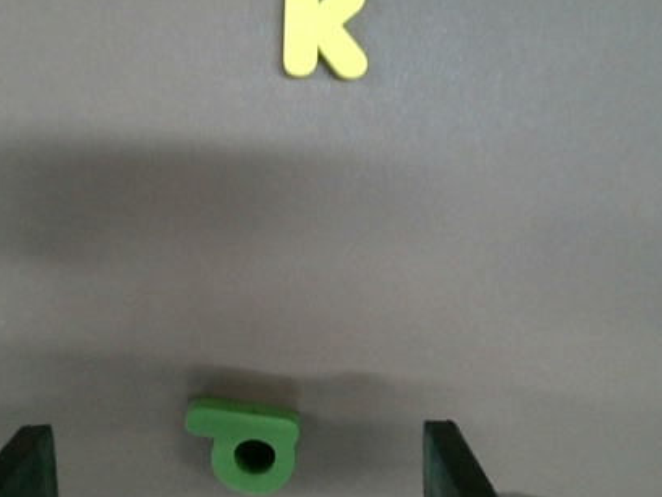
how far up or down should you move the gripper, in its own frame, to line up on the green letter at pixel (245, 444)?
Answer:
12 mm down
tcp to the green letter at pixel (245, 444) along the approach axis, how far
Answer:
17 mm
